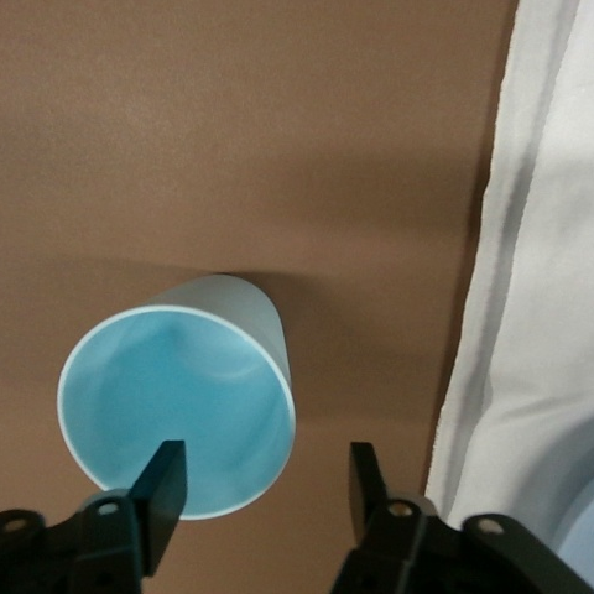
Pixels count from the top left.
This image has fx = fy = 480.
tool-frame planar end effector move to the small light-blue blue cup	Left 4.2 cm, up 2.5 cm.
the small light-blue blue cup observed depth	23.3 cm.
